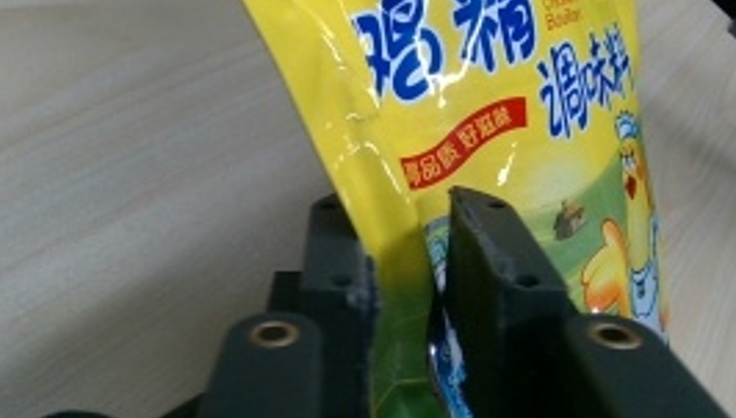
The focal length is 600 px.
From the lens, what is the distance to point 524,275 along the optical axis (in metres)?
0.081

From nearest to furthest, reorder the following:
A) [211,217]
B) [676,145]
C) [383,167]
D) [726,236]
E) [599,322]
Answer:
1. [599,322]
2. [383,167]
3. [211,217]
4. [726,236]
5. [676,145]

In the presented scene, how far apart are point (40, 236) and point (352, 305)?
0.309 ft

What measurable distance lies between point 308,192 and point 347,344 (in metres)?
0.108

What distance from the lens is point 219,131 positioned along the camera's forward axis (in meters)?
0.181

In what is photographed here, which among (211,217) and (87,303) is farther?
(211,217)

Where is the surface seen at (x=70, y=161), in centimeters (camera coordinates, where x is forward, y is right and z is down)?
(15.2, -7.6, -1.2)

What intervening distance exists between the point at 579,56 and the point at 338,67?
85mm

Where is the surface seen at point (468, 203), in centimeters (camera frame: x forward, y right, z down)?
(10.3, 1.7, -0.1)

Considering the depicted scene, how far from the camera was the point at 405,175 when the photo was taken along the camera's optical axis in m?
0.106

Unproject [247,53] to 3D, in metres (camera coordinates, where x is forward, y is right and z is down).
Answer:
(0.206, -0.042, -0.054)

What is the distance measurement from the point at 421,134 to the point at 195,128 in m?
0.091

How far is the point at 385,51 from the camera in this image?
0.343 ft

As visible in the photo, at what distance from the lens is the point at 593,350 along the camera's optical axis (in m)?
0.070

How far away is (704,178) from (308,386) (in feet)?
1.083

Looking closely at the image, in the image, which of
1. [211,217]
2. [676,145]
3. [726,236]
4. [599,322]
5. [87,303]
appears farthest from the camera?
[676,145]

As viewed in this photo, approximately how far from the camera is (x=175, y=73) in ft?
0.608

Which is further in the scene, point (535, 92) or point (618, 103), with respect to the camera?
point (618, 103)

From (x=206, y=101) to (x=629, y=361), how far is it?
151mm

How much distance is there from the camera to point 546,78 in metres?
0.141

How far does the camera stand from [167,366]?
13.6cm

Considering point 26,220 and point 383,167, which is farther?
point 26,220

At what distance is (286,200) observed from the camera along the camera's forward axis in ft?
0.588
